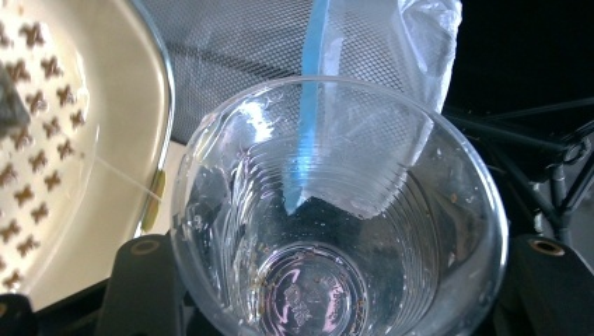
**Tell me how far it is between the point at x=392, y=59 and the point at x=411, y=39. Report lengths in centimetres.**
1.8 centimetres

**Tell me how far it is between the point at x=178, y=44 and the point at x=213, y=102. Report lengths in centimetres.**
5.3 centimetres

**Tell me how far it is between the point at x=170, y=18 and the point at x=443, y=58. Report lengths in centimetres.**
21.4 centimetres

